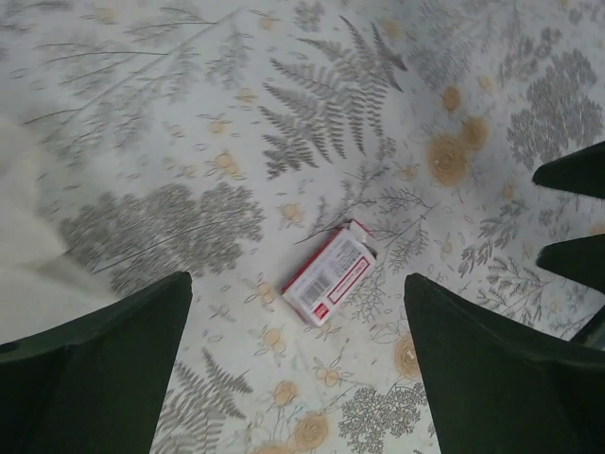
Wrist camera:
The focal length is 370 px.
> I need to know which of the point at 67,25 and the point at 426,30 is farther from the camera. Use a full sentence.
Comparing the point at 426,30 and the point at 67,25, the more distant object is the point at 426,30.
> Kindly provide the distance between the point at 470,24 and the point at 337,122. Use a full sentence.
The estimated distance from the point at 337,122 to the point at 470,24 is 17.1 cm.
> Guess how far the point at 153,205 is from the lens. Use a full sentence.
The point at 153,205 is at a depth of 24.3 cm.
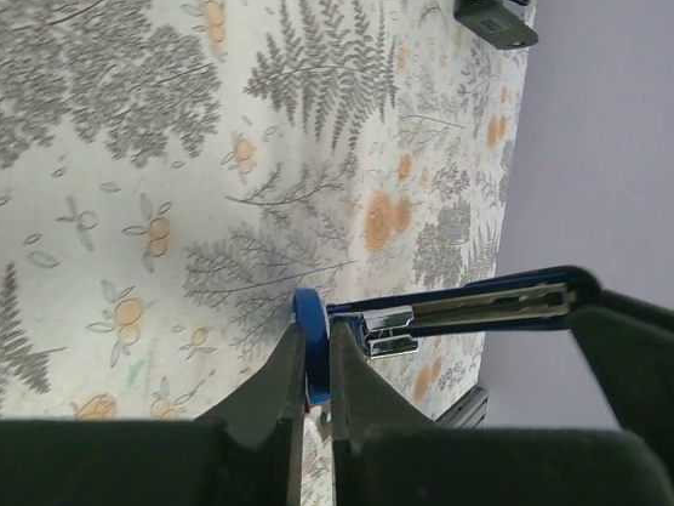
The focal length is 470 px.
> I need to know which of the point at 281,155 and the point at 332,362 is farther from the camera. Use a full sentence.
Comparing the point at 332,362 and the point at 281,155, the more distant object is the point at 281,155.
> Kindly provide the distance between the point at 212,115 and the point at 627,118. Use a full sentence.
The estimated distance from the point at 627,118 to the point at 212,115 is 62.9 cm.
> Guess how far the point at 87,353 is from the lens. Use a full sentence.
The point at 87,353 is at a depth of 17.8 cm.
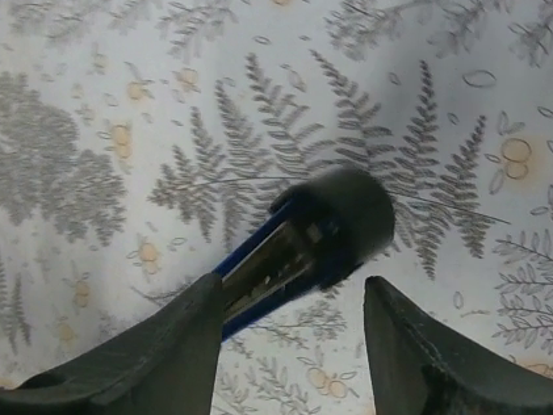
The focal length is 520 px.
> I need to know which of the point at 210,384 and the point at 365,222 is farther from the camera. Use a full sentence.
Comparing the point at 365,222 and the point at 210,384, the more distant object is the point at 365,222.
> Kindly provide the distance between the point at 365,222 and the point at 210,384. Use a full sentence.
The estimated distance from the point at 210,384 to the point at 365,222 is 7.8 cm.
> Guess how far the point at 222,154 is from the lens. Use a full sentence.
The point at 222,154 is at a depth of 22.9 cm.
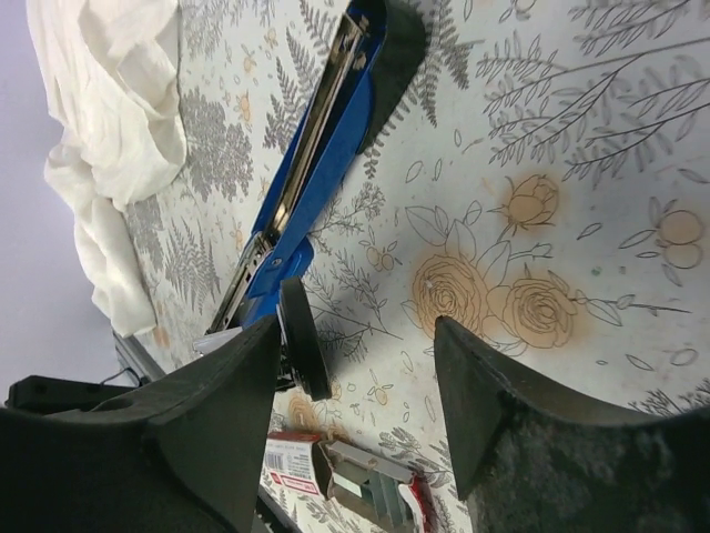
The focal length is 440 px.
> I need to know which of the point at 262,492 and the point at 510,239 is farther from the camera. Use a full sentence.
Comparing the point at 510,239 and the point at 262,492, the more distant object is the point at 262,492.
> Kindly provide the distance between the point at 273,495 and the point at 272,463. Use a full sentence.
The estimated distance from the point at 272,463 to the point at 273,495 is 8.6 cm.
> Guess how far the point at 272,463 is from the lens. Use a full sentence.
The point at 272,463 is at a depth of 31.4 cm.
